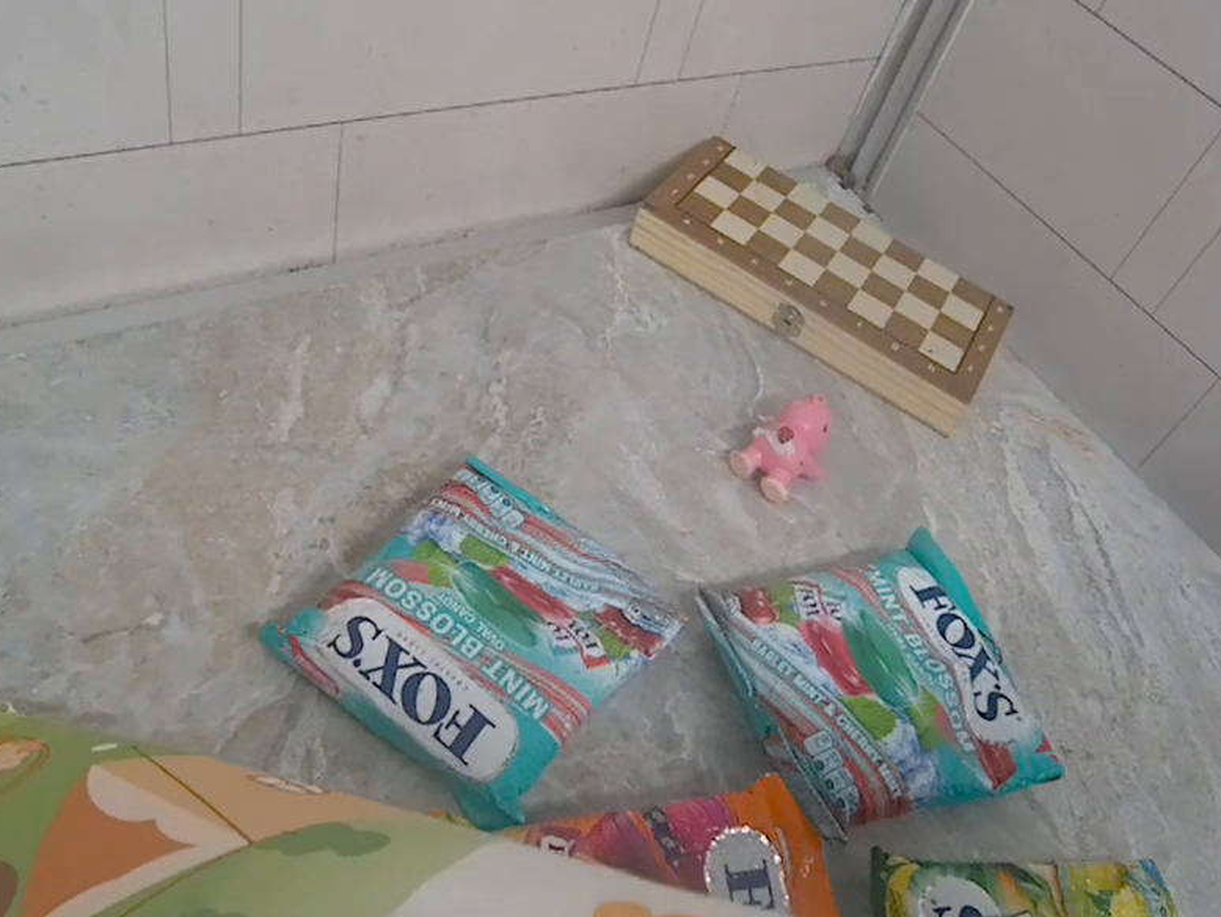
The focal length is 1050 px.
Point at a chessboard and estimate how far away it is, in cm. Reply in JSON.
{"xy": [787, 252], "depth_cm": 70.0}
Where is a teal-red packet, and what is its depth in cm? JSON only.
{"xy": [495, 619], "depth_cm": 47.8}
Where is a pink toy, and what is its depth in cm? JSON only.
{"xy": [787, 456], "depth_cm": 59.5}
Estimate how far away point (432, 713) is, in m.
0.446
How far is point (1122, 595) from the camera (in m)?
0.619
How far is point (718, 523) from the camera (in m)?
0.578
